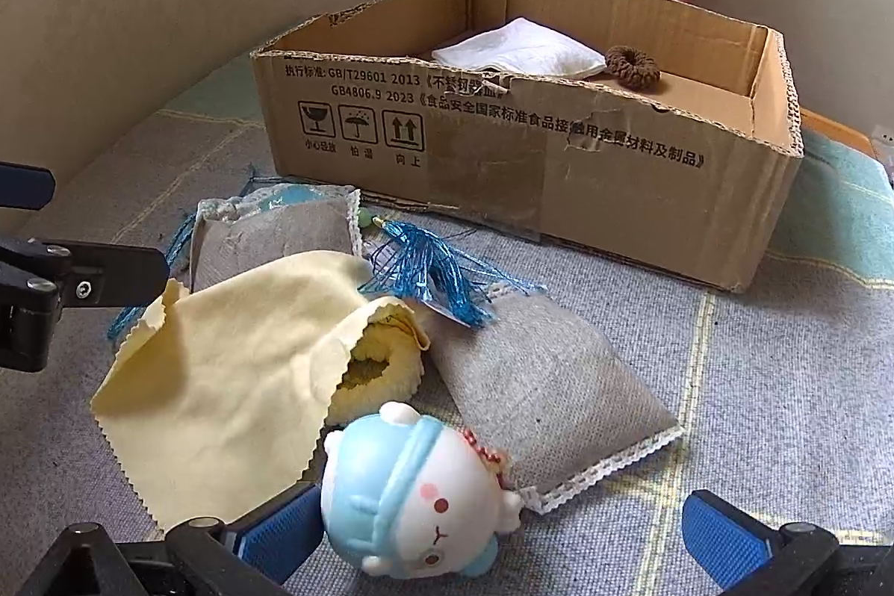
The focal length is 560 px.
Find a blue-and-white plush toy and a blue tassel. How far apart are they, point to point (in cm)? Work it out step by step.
Blue-and-white plush toy: pixel (413, 500), depth ≈ 11.5 cm
Blue tassel: pixel (435, 276), depth ≈ 20.1 cm
Gap across the image ≈ 6.1 cm
Depth gap = 20.1 - 11.5 = 8.6 cm
Straight-line distance = √(gap across the image² + depth gap²) = √(6.1² + 8.6²) = 10.5 cm
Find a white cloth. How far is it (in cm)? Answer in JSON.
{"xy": [517, 48], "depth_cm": 33.9}
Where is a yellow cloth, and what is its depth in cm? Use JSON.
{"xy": [226, 373], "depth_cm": 18.6}
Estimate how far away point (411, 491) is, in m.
0.12
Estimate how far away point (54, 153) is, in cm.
27.8
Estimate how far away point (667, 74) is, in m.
0.38
